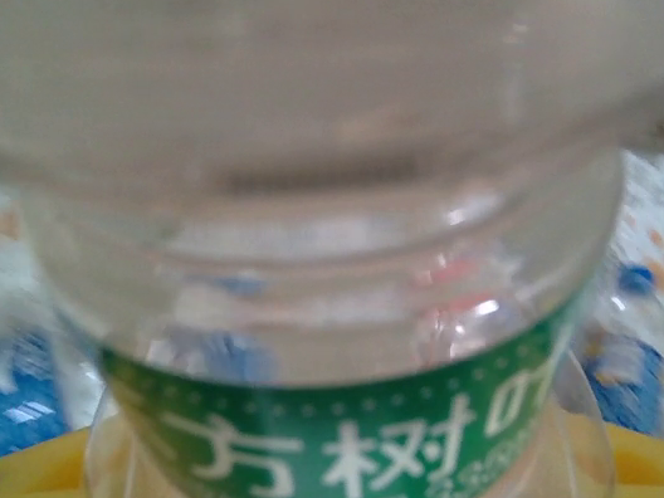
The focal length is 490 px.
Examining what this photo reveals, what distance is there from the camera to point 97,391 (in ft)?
0.829

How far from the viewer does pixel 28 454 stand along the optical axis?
2.79 inches

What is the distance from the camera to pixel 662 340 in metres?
0.471

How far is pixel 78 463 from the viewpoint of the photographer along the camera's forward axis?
72 mm

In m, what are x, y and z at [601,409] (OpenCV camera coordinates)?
(0.199, 0.118, 0.358)

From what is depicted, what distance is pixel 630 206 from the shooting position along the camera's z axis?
54.8 centimetres

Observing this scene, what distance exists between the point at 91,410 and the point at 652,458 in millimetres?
249

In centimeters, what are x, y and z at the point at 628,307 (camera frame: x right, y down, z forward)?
(29.1, 5.7, 47.4)

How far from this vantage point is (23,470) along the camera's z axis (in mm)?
67

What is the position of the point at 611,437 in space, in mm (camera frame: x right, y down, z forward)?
(42, 28, 72)

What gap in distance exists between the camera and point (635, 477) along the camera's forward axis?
71 mm

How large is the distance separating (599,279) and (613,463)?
461 mm

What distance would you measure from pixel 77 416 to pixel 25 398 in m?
0.027

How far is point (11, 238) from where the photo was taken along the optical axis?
30.6 cm

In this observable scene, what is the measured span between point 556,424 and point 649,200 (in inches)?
23.62

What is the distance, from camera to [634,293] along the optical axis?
1.446 ft
